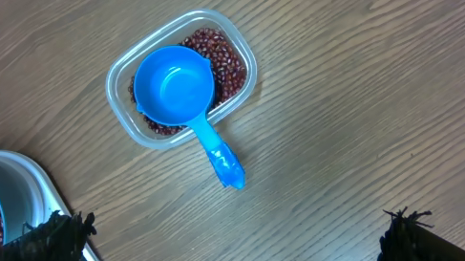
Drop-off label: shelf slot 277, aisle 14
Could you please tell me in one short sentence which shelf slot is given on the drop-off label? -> The label gives shelf slot 277.
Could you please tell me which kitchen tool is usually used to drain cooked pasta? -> A colander
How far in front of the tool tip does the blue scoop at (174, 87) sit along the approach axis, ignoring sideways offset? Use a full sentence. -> Counting only the direction the gripper points, the blue scoop at (174, 87) is ahead of the jaw tips by 283 mm.
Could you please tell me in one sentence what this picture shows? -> A blue scoop rests on a clear plastic container of dark red beans on a wooden surface, with part of another container at the left edge and dark gripper tips at the bottom.
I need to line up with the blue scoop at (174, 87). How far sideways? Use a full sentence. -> To line the gripper up with the blue scoop at (174, 87), it needs to move 77 mm left.
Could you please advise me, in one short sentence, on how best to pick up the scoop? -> Grasp it by its handle and lift it gently so that nothing spills.
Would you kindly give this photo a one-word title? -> Scooping
